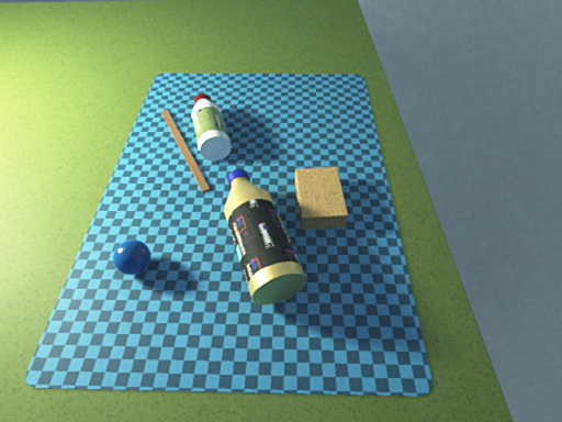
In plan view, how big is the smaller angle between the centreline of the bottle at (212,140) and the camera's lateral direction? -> 74 degrees
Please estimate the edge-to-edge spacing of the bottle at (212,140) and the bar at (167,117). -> 1.5 cm
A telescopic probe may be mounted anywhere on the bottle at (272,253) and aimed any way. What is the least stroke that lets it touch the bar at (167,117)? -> 3.9 cm
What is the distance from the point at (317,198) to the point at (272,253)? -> 12.9 cm
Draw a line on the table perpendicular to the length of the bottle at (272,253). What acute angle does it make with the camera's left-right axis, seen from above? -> 19 degrees
